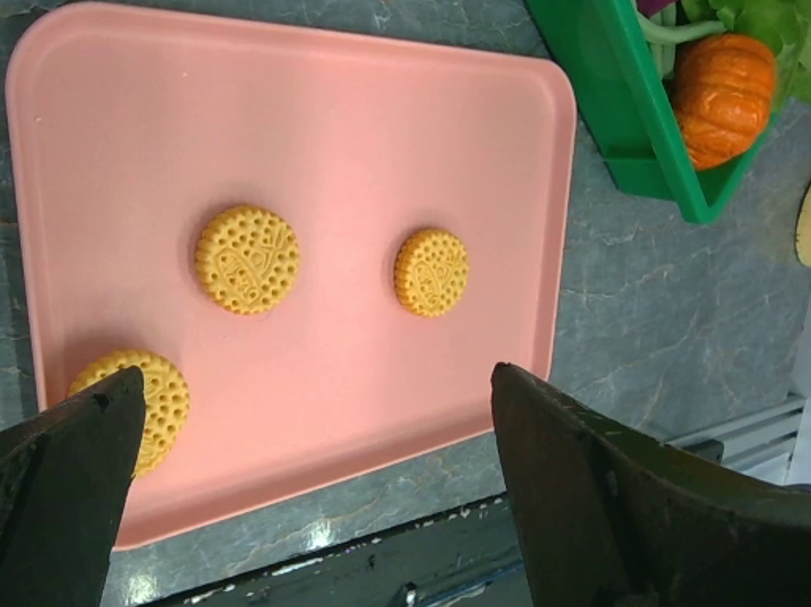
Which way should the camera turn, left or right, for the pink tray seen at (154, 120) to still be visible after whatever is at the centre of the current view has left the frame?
left
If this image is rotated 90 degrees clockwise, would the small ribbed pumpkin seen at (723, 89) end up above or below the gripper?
below
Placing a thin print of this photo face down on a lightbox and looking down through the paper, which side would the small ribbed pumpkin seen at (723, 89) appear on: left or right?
left
